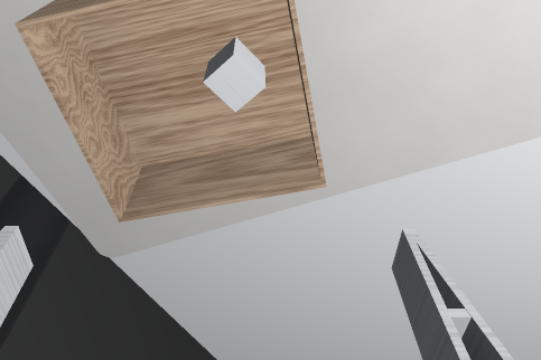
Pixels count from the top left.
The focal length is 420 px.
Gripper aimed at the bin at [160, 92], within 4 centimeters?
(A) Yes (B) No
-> B
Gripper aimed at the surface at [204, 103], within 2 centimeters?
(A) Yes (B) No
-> B
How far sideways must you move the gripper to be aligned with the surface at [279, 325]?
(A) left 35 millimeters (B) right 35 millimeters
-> B
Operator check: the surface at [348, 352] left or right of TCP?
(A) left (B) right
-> B
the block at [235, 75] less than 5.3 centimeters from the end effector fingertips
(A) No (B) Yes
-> A
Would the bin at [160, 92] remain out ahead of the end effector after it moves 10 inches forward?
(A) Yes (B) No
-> B
